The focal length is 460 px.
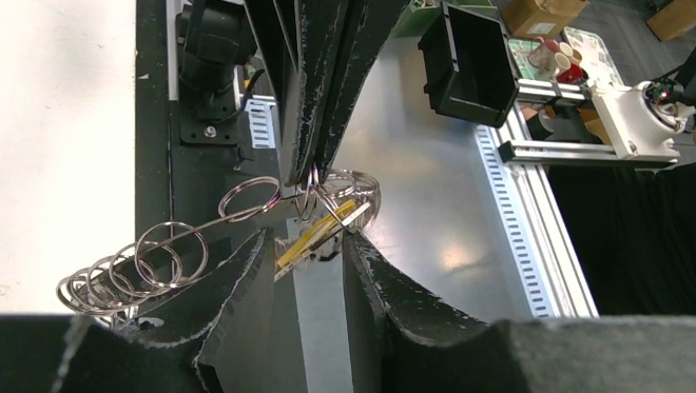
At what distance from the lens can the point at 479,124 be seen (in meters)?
0.75

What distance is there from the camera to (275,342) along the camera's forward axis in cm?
47.7

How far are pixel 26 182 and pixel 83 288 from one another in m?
0.12

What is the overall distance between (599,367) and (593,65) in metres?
2.96

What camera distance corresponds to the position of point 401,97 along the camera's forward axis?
27.66 inches

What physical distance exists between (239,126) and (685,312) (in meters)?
0.83

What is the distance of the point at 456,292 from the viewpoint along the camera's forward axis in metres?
0.60

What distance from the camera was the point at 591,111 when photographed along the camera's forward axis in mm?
879

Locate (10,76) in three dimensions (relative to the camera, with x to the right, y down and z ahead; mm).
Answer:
(-367, -130, 464)

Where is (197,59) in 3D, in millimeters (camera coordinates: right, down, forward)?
(-173, -158, 511)

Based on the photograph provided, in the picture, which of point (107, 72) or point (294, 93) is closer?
point (294, 93)

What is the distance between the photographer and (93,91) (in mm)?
498

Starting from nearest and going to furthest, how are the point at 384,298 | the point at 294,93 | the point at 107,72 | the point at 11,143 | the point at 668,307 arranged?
the point at 384,298 < the point at 294,93 < the point at 11,143 < the point at 107,72 < the point at 668,307

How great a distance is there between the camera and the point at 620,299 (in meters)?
0.91

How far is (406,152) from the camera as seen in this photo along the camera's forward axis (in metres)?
0.66

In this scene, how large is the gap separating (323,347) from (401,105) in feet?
1.23

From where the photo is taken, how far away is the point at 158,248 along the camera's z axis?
46.2 cm

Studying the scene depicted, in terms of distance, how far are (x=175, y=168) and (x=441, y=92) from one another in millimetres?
393

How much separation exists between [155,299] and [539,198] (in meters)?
0.58

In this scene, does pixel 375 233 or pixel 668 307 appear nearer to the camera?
pixel 375 233

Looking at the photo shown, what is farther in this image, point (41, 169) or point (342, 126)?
point (41, 169)

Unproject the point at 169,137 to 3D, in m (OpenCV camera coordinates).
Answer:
(-0.208, -0.069, 0.518)

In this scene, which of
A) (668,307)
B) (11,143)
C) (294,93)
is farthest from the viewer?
(668,307)
